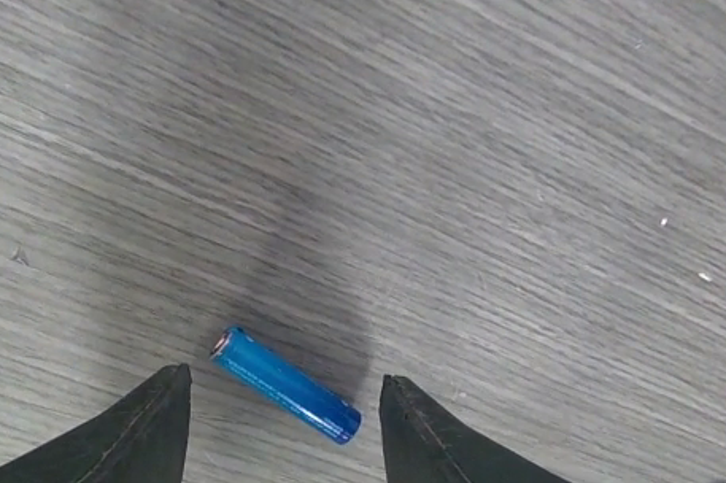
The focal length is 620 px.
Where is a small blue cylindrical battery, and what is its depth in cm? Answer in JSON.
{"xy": [237, 351], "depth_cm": 15.2}
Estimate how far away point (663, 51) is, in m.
0.153
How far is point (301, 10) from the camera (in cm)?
14.0
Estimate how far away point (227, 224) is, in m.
0.151
